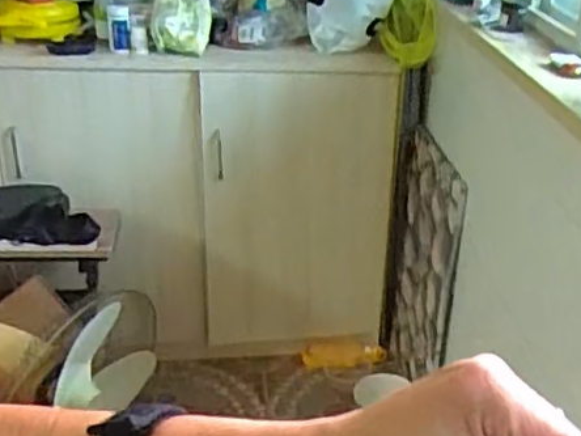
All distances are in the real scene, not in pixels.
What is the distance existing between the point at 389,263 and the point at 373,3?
760mm

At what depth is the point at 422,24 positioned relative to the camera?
7.687ft

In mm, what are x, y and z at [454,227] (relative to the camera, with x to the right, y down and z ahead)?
(411, 23, 1922)

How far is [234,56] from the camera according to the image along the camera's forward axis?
1.978 m

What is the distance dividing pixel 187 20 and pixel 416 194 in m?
0.778

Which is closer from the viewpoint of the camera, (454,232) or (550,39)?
(550,39)

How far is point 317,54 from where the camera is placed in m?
2.092

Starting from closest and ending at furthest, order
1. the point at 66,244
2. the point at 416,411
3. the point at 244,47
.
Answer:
the point at 416,411, the point at 66,244, the point at 244,47

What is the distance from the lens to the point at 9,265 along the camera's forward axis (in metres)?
1.866

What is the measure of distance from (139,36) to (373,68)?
23.45 inches

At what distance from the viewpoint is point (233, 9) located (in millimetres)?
2159

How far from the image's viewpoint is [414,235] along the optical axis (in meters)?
2.237

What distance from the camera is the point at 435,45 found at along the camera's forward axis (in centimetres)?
210.8

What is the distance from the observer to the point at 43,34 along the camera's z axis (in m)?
1.894

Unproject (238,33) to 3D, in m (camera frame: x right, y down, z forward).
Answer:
(-0.132, -0.482, 2.072)

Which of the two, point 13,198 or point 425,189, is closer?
point 13,198

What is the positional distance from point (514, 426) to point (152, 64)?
5.882ft

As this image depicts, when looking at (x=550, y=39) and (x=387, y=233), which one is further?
(x=387, y=233)

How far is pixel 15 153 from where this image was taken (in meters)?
1.991

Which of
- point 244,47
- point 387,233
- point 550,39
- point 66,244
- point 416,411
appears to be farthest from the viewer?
point 387,233

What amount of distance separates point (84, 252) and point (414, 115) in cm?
102.1

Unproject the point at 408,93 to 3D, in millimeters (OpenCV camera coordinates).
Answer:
(345, -362, 2249)

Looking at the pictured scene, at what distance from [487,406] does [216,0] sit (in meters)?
1.979
